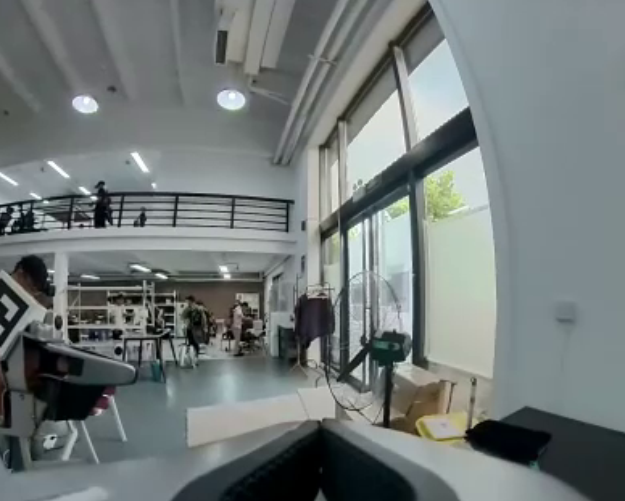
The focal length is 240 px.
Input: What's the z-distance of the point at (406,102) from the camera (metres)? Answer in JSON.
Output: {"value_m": 2.465}
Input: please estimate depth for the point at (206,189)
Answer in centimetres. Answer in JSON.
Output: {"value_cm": 553.9}
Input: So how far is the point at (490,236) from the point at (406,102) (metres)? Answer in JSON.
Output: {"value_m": 1.796}
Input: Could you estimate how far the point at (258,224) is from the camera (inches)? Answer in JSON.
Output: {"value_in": 222.8}
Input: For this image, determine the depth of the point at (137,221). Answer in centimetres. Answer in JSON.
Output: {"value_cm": 501.0}
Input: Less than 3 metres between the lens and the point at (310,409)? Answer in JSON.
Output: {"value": true}
